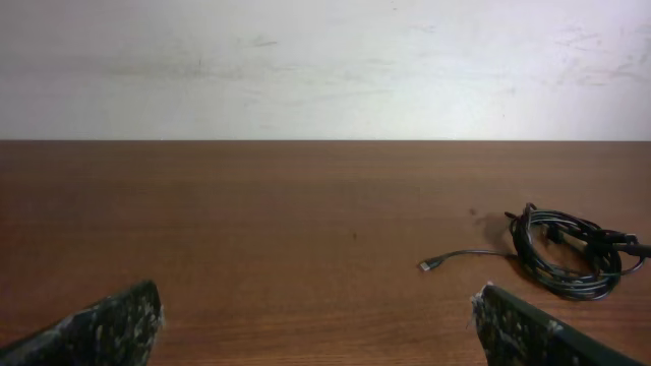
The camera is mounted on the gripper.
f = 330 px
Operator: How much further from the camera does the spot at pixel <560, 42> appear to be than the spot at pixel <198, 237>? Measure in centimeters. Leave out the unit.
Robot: 20.0
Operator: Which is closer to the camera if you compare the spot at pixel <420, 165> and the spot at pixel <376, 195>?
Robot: spot at pixel <376, 195>
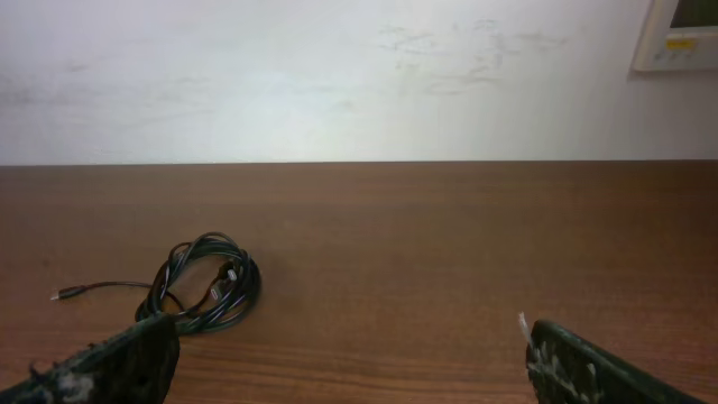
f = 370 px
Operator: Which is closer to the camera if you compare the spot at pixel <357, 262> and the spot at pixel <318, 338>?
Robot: spot at pixel <318, 338>
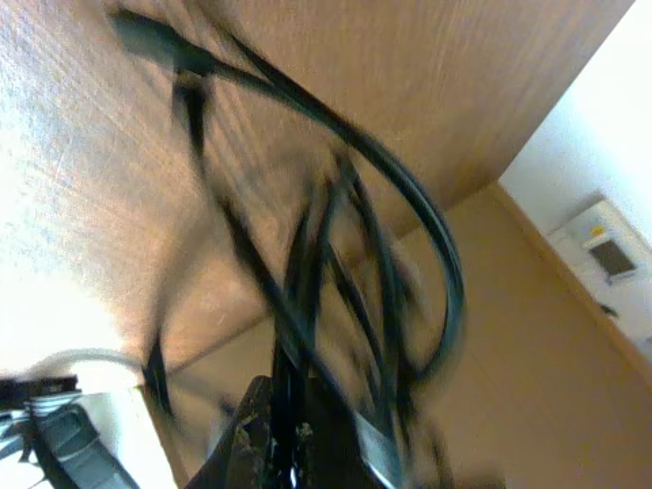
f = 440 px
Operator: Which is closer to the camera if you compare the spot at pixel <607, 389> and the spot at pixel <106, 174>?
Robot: spot at pixel <106, 174>
